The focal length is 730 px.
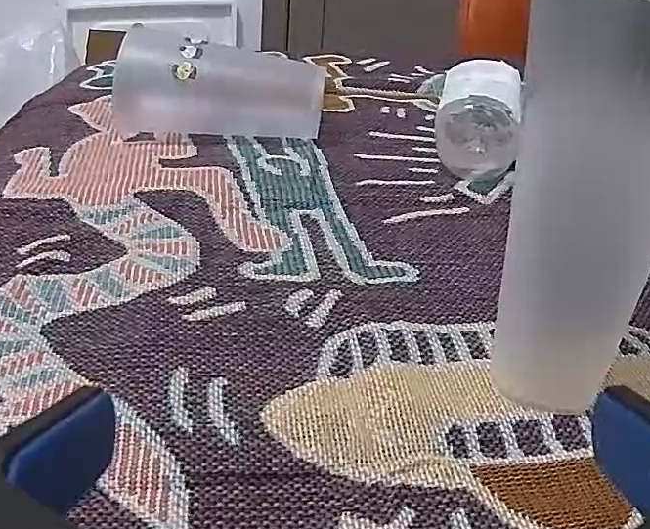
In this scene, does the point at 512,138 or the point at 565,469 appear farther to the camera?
the point at 512,138

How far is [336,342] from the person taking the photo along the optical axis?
1.139 feet

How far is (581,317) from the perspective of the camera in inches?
10.94

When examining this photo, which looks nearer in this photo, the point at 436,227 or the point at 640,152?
the point at 640,152

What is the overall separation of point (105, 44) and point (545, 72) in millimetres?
1758

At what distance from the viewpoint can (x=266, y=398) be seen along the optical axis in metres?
0.309

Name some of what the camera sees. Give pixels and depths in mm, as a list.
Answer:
- patterned tablecloth (208,290): 374 mm
- tall frosted plastic cup (609,183): 244 mm

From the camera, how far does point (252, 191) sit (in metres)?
0.468

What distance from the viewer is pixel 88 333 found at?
33.9 centimetres

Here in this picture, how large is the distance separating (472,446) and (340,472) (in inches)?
2.25

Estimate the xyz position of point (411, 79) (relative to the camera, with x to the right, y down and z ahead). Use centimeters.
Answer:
(8.4, -17.8, 68.7)

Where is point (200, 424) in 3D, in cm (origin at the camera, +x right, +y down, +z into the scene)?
(-5.1, 6.5, 28.9)

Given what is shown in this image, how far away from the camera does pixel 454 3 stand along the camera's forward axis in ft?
6.349

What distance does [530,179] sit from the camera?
26.6 cm

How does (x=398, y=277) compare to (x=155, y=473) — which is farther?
(x=398, y=277)

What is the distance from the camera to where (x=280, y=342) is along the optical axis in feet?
1.130

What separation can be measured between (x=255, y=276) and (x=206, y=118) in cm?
18.5

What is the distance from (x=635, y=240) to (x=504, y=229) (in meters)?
0.190
